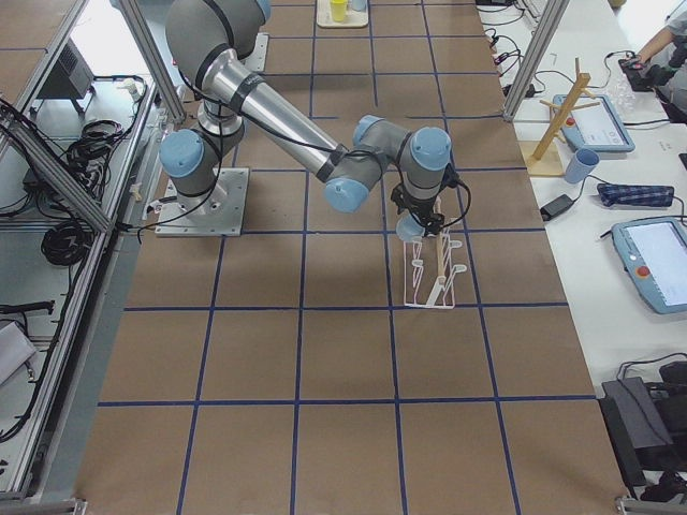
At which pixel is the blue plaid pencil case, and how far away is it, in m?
(613, 195), 1.301 m
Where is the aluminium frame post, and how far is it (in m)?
(551, 20), 1.098 m
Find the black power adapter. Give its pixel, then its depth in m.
(565, 201), 1.303 m
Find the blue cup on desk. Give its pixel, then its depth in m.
(583, 161), 1.299 m
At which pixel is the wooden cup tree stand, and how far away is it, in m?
(549, 158), 1.401 m
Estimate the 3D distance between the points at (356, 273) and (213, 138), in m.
0.536
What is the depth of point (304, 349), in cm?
100.8
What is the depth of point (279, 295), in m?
1.083
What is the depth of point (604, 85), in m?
1.604
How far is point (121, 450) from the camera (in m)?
0.894
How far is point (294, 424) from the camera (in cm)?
91.8
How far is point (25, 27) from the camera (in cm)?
163.6
